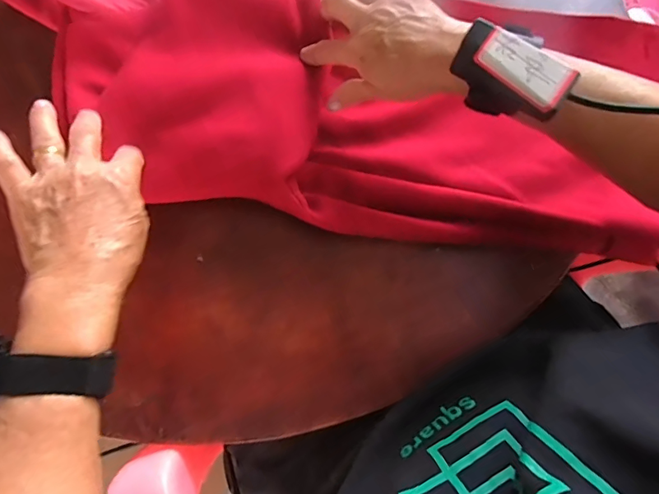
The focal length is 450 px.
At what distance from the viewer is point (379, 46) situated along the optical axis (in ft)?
1.084

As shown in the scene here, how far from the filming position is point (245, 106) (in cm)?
36.7

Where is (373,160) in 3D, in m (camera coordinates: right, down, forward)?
(0.038, -0.075, 0.382)

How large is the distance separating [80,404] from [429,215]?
0.275m

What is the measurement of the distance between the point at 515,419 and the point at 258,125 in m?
0.278

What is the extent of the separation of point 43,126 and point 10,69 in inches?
6.65

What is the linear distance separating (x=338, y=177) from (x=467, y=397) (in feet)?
0.628

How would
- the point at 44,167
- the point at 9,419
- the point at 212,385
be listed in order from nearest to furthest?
1. the point at 9,419
2. the point at 44,167
3. the point at 212,385

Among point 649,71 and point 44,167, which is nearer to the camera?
point 44,167

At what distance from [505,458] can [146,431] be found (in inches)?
9.89

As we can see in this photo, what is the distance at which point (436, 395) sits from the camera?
1.064 feet

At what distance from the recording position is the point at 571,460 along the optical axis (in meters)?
0.217

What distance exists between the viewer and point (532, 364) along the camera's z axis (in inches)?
11.81

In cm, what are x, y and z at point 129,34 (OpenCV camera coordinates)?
(-18.2, -19.4, 39.5)

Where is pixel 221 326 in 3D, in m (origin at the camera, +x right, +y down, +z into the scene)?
(-0.087, 0.063, 0.365)

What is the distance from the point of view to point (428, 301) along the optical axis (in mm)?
373

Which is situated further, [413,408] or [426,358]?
[426,358]

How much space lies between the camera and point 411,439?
0.978ft

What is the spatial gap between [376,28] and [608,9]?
0.292 metres

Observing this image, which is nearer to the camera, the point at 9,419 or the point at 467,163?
the point at 9,419

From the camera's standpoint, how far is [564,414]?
23.2 centimetres

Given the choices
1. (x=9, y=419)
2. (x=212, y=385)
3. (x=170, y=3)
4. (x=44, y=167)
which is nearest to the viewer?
(x=9, y=419)

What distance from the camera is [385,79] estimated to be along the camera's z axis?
33.7 cm
